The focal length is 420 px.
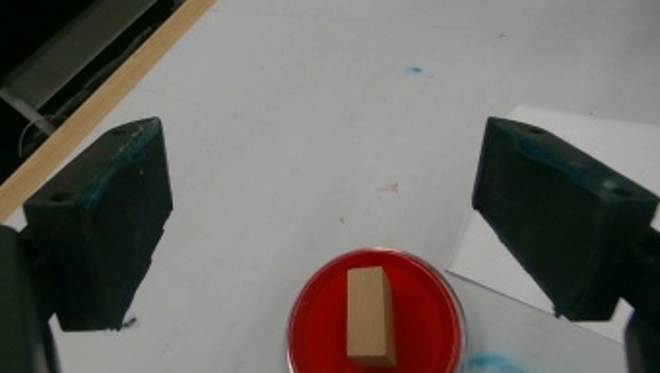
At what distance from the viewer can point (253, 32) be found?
387mm

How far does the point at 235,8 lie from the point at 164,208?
0.382m

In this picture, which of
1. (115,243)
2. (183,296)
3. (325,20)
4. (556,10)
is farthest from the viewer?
(325,20)

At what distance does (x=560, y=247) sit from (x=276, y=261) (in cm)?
17.6

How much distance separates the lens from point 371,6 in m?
0.347

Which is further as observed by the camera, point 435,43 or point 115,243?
point 435,43

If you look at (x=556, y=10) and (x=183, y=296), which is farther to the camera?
(x=556, y=10)

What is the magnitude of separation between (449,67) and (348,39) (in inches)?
3.59

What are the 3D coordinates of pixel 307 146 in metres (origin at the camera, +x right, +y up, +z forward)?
(-0.015, 0.027, 0.281)

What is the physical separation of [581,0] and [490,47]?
6.3 centimetres

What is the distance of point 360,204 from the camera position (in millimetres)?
243

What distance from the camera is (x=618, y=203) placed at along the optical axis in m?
0.072

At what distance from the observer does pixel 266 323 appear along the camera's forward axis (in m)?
0.219

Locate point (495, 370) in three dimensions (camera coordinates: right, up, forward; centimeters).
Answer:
(6.7, -7.4, 17.8)

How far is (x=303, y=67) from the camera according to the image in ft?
1.088

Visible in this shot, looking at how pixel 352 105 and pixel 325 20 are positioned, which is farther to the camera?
pixel 325 20

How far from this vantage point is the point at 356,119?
0.923 feet

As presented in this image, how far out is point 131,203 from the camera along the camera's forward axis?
83 millimetres

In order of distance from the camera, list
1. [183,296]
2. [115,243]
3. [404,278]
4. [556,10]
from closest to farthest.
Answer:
[115,243]
[404,278]
[183,296]
[556,10]

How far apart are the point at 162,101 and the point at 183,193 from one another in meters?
0.122

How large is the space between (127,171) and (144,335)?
193 mm

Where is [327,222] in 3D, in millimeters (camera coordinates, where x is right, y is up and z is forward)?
(-2, -20, 243)

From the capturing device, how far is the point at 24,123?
1418 mm
